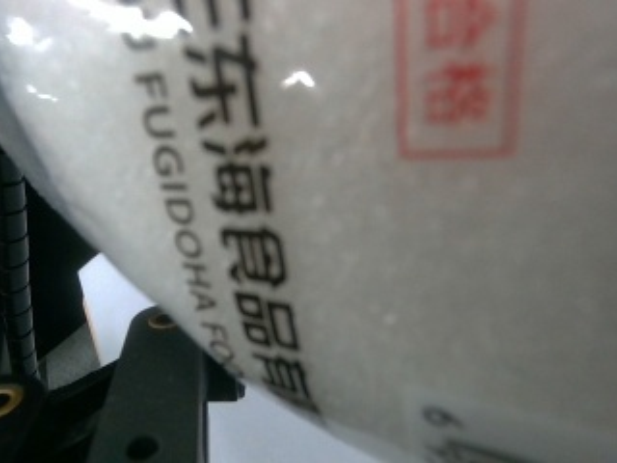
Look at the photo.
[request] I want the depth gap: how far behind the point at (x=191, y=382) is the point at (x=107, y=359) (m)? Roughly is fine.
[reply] 0.23 m
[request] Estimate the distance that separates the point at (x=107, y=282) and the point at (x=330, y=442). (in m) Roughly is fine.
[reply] 0.26 m
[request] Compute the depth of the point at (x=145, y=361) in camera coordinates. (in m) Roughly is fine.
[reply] 0.08 m
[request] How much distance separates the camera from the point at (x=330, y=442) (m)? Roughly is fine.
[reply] 0.21 m
